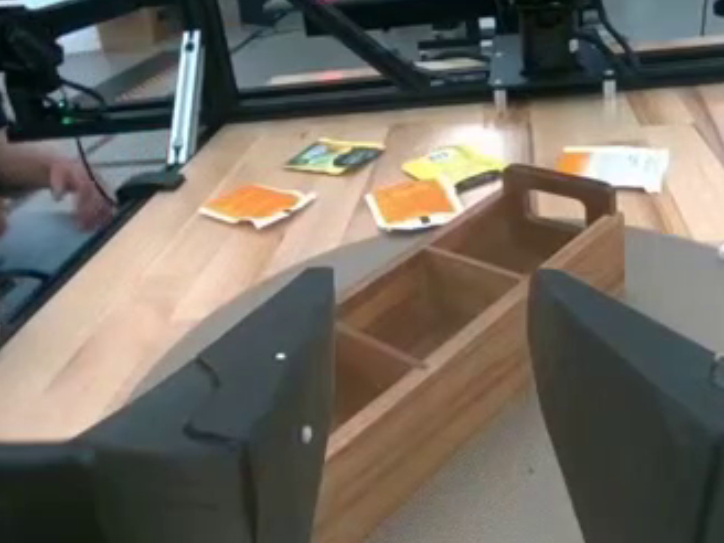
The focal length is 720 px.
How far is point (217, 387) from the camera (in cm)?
6.7
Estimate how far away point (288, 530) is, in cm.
7.2
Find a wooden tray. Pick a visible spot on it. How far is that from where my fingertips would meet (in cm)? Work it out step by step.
Where the fingertips would meet: pixel (440, 298), depth ~ 10.9 cm
Wooden tray: pixel (418, 422), depth ~ 28.8 cm
Forward = object depth - fingertip depth = 28.8 - 10.9 = 17.9 cm
Right of the fingertips ~ 0.8 cm
Down from the fingertips ~ 8.1 cm
Straight-line distance = sqrt(forward**2 + right**2 + down**2) = sqrt(17.9**2 + 0.8**2 + 8.1**2) = 19.7 cm
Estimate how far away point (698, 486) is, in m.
0.063
